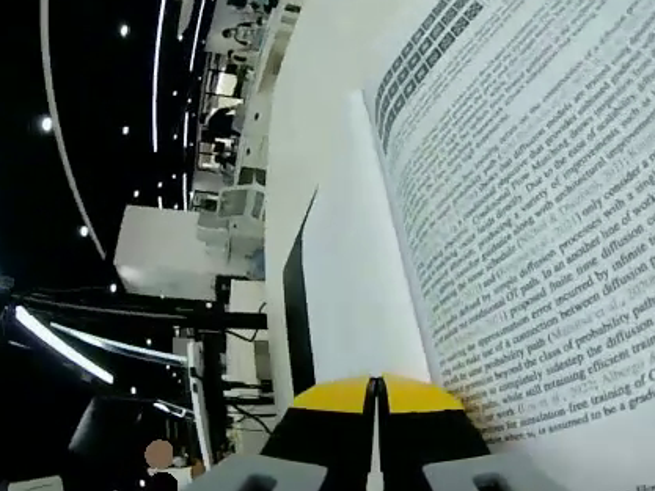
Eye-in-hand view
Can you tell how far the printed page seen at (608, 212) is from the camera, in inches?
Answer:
2.0in
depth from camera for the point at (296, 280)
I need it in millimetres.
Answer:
373mm
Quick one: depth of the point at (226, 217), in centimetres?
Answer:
341.6cm
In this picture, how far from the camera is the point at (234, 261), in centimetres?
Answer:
421.0cm
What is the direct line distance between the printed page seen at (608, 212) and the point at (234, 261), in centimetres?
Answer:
435.4cm
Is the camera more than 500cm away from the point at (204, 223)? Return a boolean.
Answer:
false
